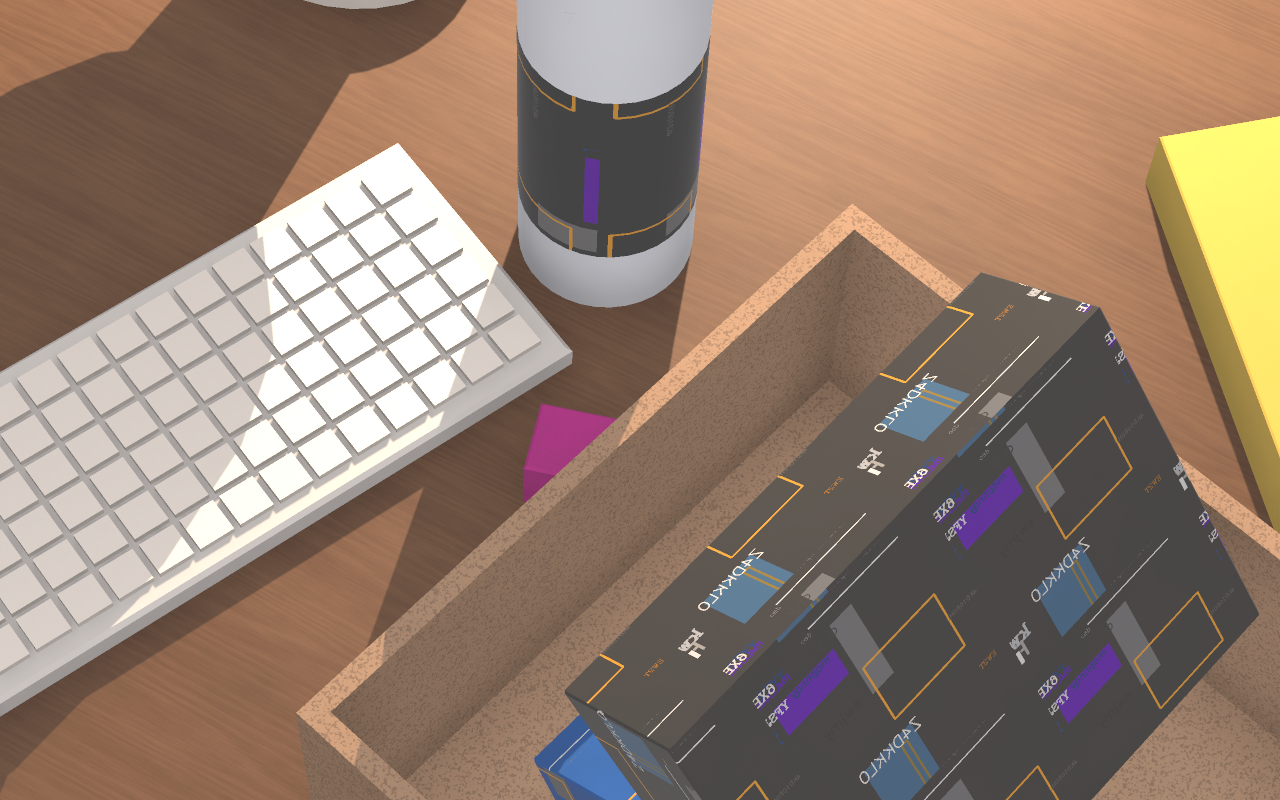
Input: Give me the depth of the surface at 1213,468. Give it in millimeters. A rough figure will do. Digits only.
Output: 1262
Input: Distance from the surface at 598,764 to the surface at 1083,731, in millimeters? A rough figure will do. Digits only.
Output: 179
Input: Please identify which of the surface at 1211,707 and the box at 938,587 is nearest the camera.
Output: box at 938,587
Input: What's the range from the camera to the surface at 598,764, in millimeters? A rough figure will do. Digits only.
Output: 1105
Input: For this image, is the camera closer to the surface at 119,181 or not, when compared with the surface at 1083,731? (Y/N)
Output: N
